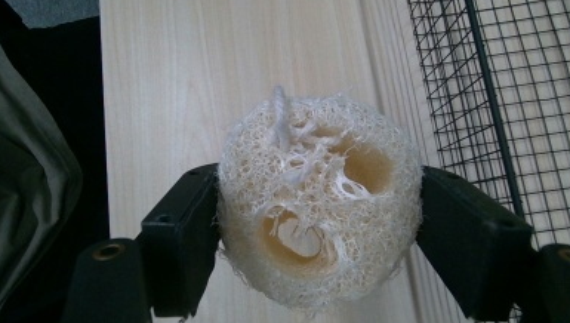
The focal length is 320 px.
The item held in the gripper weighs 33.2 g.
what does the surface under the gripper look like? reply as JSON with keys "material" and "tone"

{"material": "wood", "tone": "light"}

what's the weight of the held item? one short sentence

The held item weighs 33.2 g.

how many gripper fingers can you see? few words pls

Two gripper fingers

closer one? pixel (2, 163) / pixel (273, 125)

It's pixel (273, 125).

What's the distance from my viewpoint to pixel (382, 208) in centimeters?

It's 7.5cm away.

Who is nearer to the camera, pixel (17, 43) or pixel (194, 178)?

That's pixel (194, 178).

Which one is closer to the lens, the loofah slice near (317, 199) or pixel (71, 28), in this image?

The loofah slice near (317, 199) is closest.

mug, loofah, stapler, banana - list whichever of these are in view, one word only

Loofah

